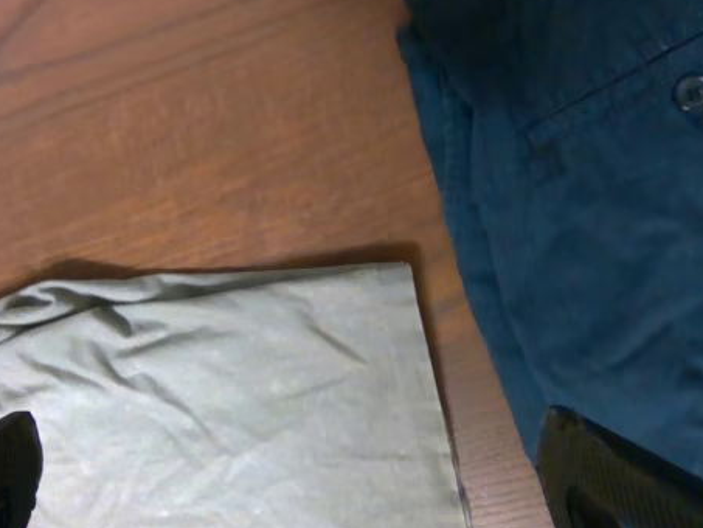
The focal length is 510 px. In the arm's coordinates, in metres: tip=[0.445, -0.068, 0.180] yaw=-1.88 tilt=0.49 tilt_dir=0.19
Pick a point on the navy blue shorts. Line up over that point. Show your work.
Navy blue shorts: pixel (601, 92)
Where the gripper would land: (369, 330)
Error right in the image ~ 0.107 m
Error up in the image ~ 0.115 m
Image right, in the arm's axes = (cos(yaw), sin(yaw)) = (cos(-1.88), sin(-1.88)) = (-0.304, -0.953)
Image up, in the arm's axes = (-sin(yaw), cos(yaw)) = (0.953, -0.304)
Move = error right * image right + error up * image up = 0.107 * (-0.304, -0.953) + 0.115 * (0.953, -0.304) = (0.077, -0.137) m
Goal = tip + move = (0.445, -0.068) + (0.077, -0.137) = (0.522, -0.205) m
Length of the move = sqrt(0.077**2 + (-0.137)**2) = 0.157 m
Lined up before the move (within 0.02 m)? 0.157 >= 0.02, so no
